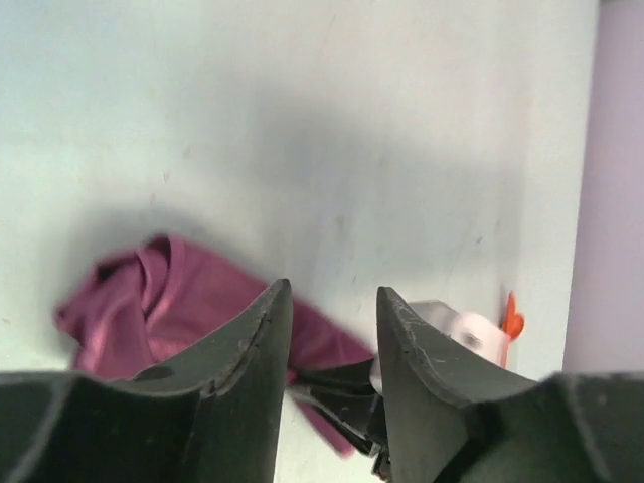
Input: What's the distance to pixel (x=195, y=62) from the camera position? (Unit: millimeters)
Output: It's about 262mm away.
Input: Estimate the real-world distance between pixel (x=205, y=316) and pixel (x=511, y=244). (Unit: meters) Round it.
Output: 0.46m
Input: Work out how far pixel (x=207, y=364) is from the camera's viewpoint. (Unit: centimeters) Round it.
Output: It's 8cm away.
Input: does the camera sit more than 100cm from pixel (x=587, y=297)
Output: nope
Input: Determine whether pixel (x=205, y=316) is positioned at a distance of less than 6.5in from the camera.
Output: nope
